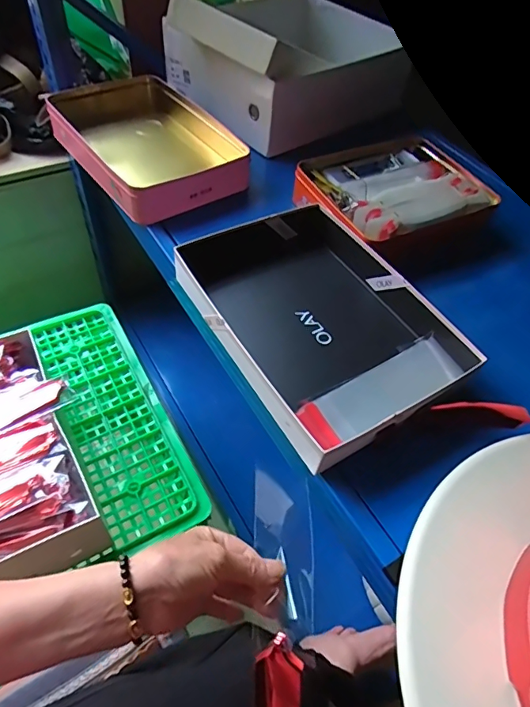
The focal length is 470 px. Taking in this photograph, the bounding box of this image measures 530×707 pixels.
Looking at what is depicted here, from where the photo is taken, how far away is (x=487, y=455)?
0.453 meters

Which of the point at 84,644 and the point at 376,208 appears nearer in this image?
the point at 84,644

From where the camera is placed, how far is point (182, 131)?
81.3cm

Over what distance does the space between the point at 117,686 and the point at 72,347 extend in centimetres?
53.8

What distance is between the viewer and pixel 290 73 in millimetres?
695

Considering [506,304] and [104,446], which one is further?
[104,446]

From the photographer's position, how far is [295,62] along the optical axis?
2.250 ft

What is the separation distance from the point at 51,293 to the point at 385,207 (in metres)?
1.043

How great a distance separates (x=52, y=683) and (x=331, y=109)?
88.4 centimetres

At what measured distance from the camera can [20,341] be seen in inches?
27.35

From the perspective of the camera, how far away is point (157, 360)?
1250 millimetres

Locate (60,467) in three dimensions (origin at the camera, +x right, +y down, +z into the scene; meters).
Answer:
(-0.261, 0.146, 0.598)

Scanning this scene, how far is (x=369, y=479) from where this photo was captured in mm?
510

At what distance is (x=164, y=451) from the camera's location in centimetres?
71.1

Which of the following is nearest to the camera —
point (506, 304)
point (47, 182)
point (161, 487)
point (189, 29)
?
point (506, 304)

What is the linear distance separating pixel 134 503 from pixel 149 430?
0.114 meters

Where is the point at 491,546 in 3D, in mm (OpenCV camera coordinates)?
(192, 163, 398)

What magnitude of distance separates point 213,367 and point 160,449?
0.446 meters

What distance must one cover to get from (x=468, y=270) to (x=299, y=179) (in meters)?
0.269

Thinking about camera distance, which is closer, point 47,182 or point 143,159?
point 143,159

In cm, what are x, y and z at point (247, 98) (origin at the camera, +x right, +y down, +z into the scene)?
(-2.7, -40.2, 74.1)

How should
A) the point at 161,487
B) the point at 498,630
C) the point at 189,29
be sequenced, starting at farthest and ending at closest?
1. the point at 189,29
2. the point at 161,487
3. the point at 498,630

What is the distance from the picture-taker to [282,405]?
0.461 m
